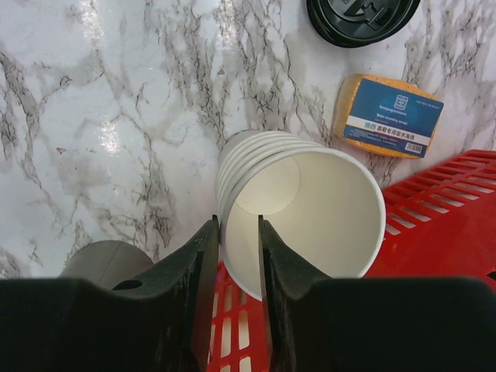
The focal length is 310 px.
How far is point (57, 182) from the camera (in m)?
0.322
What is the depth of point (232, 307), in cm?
27.2
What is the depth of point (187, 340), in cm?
7.7
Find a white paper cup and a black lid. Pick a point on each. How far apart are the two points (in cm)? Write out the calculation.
White paper cup: at (321, 199), depth ≈ 21.2 cm
Black lid: at (350, 23), depth ≈ 27.8 cm
Gap across the image ≈ 16.6 cm
Depth gap = 27.8 − 21.2 = 6.6 cm
Total distance = √(gap across the image² + depth gap²) = √(16.6² + 6.6²) = 17.9 cm
